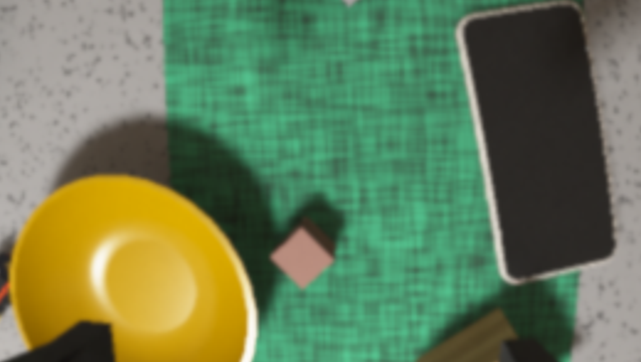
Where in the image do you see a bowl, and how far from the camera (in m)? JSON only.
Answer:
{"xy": [139, 289], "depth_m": 0.314}

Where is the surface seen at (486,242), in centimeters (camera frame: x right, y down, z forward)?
(8.9, 3.3, 29.9)

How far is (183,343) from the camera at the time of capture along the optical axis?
0.32 metres

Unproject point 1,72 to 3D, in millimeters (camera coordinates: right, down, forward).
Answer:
(-192, -67, 308)

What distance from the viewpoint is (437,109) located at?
291mm

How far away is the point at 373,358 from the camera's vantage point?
0.31 metres

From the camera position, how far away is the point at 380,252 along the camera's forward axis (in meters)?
0.30

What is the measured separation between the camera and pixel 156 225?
30.7 cm

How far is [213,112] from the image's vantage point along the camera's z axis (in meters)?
0.30

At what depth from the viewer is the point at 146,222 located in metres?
0.31

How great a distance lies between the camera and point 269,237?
30.8 centimetres

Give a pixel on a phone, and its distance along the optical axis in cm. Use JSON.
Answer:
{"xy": [541, 139], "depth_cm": 28.1}

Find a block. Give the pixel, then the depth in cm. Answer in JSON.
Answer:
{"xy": [304, 252], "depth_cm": 27.9}
